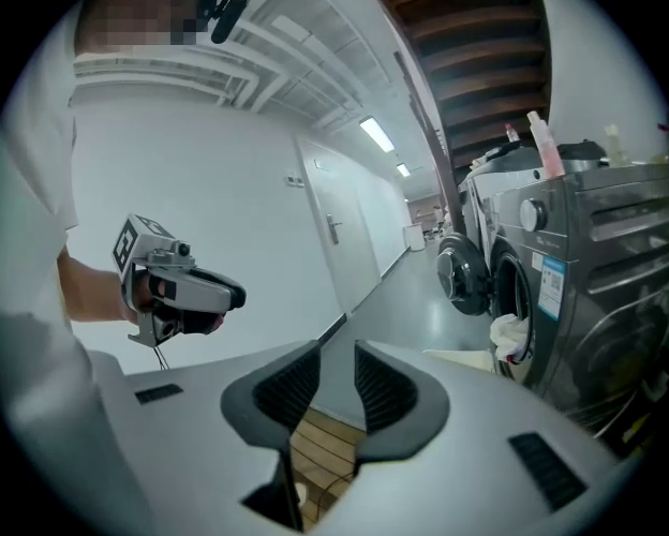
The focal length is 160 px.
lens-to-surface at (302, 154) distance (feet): 4.8
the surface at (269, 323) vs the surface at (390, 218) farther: surface at (390, 218)
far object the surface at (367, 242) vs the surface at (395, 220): surface at (395, 220)
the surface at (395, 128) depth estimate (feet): 7.4
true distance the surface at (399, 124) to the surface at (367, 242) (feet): 7.4
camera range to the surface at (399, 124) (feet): 7.1
